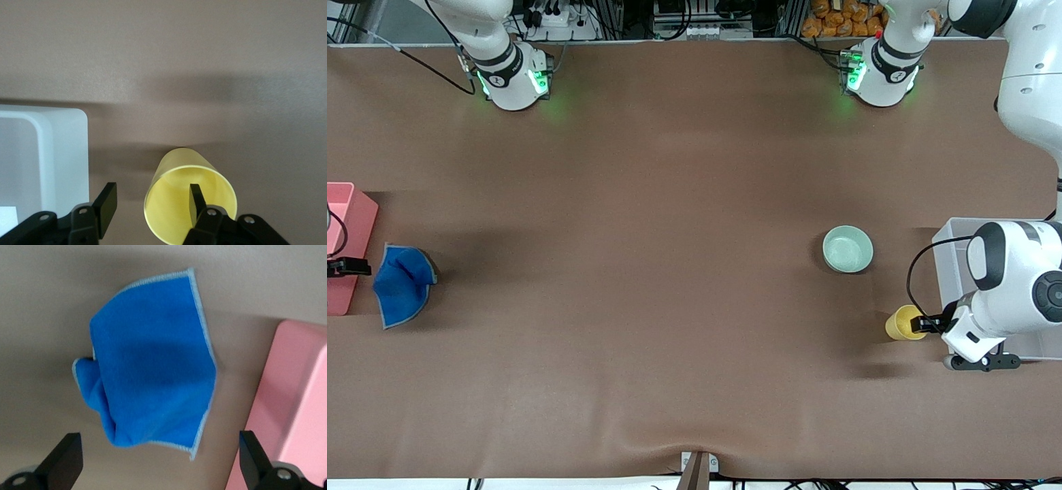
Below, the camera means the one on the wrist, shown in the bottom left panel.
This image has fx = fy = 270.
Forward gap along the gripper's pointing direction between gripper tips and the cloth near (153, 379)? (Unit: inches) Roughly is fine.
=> 4 in
